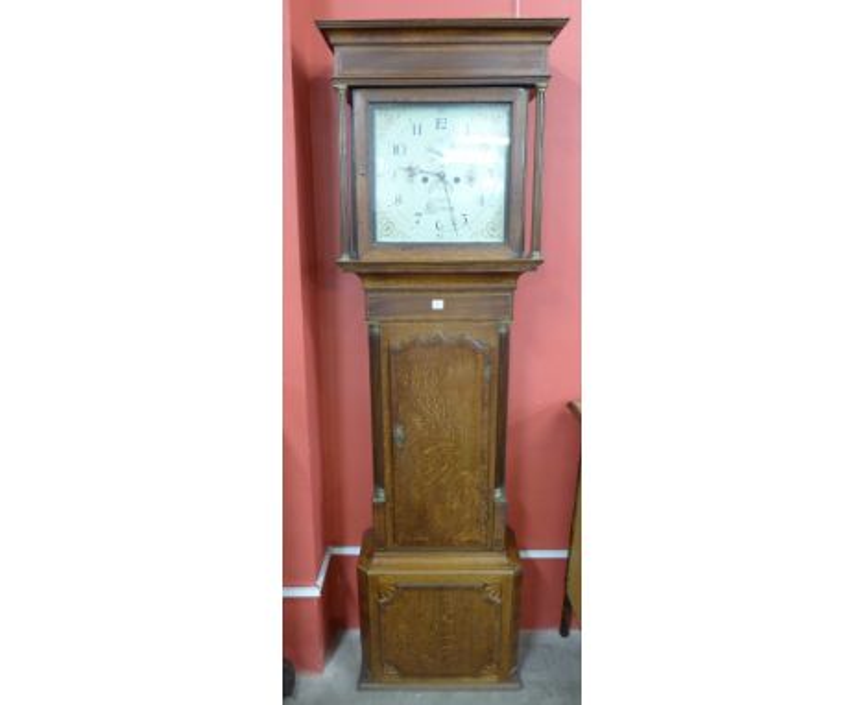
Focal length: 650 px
Input: 3 feet wide hole, the clock dial at (440, 172) pass or not
Output: Yes
Input: Would a 1.2 feet slot accommodate the plinth base widthwise?
Output: No
Input: What is the maximum extent of the oak clock case? No need to be exact.
Output: 6 feet
